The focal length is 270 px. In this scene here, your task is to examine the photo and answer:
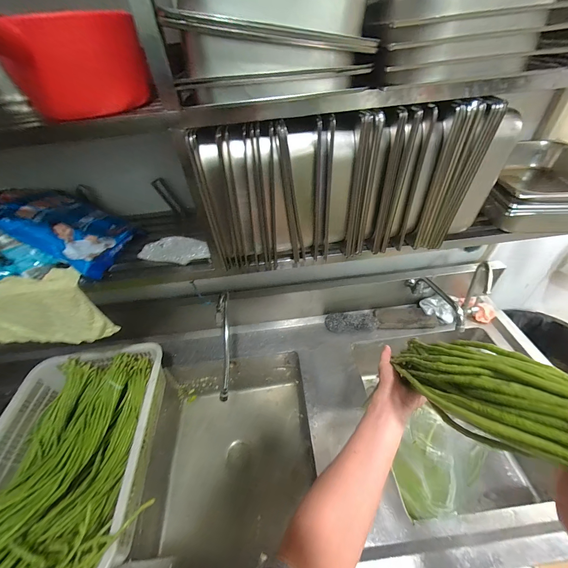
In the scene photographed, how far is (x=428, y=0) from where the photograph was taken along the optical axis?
1.121 ft

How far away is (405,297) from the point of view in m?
1.011

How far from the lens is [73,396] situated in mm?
728

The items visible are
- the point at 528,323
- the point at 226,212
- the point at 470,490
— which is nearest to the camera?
the point at 226,212

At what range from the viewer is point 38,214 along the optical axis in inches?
20.58

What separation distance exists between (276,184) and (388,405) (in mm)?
384

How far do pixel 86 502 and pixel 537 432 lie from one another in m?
0.836

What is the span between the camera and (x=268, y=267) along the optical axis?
563 mm

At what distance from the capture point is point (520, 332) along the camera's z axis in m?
0.883

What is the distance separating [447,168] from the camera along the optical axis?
442mm

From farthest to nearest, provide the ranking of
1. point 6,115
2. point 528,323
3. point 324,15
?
point 528,323 → point 6,115 → point 324,15

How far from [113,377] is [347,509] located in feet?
2.156

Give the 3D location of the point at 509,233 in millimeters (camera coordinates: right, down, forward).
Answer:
(496, -110, 587)

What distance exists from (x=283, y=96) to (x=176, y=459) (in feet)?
3.438

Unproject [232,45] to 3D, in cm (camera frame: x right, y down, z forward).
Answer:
(-6.4, -29.7, 33.3)

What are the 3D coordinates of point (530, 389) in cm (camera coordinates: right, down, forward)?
(18.6, 8.0, 20.1)

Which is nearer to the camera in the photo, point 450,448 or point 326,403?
point 450,448

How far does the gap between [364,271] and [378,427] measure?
705 mm

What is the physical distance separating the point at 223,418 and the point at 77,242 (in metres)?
0.755

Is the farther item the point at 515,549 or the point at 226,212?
the point at 515,549

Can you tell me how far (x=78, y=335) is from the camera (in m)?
0.625

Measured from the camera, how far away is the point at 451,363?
0.941ft
